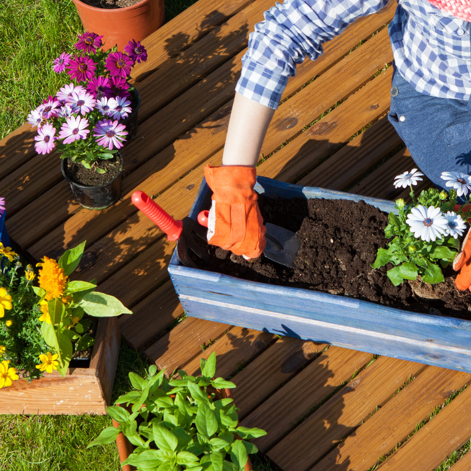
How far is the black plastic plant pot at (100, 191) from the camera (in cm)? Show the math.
Opposite edges: (60, 167), (122, 167)
Physical span ~ 21.6 cm
Span in pixels = 122 - 60 = 62 px
Focal length ~ 900 px
Distance = focal length * physical span / span in pixels = 900 * 21.6 / 62 = 313.5 cm
